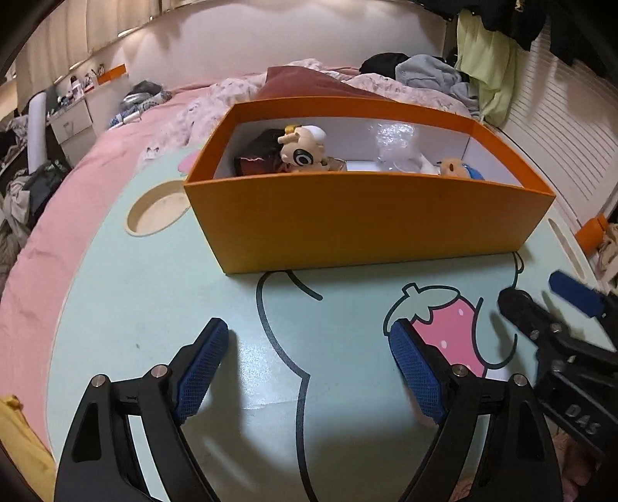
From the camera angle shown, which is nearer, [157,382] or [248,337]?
[157,382]

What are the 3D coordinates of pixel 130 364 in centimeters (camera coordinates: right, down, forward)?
(-10.7, 6.4, 10.3)

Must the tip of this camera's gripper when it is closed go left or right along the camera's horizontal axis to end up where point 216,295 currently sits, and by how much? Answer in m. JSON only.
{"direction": "left", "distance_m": 0.054}

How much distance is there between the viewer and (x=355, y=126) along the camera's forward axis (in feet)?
0.598

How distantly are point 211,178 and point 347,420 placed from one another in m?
0.141

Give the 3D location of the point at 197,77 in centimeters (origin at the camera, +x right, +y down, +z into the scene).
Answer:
(-61.1, -101.6, 93.5)

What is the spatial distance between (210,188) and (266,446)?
0.387 feet

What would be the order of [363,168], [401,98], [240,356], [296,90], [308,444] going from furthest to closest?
[401,98] → [296,90] → [363,168] → [240,356] → [308,444]

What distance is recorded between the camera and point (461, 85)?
0.660 m

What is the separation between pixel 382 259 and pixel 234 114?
162mm

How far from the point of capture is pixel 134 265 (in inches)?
5.82

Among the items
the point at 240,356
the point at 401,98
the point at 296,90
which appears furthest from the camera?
the point at 401,98

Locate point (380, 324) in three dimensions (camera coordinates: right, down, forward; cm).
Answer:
(4.0, 3.6, 12.2)

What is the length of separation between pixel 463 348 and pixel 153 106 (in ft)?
4.850

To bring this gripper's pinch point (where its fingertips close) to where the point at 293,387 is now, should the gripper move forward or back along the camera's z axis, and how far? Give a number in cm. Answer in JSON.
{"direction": "back", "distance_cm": 2.8}

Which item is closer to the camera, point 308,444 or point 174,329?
point 308,444

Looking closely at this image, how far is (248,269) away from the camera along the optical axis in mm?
138

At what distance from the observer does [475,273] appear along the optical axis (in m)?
0.139

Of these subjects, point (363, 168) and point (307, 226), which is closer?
point (307, 226)

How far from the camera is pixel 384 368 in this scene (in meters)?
0.107

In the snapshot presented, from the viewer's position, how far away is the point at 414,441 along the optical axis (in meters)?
0.081

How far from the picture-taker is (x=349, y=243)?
0.122 metres

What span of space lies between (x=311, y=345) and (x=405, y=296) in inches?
2.45

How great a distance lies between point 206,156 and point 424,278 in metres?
0.147

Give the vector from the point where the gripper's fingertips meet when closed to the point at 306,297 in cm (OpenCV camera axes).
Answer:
(0.0, -1.3, 0.2)

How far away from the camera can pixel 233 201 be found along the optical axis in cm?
9.4

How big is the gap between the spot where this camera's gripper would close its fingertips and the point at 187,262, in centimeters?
9.0
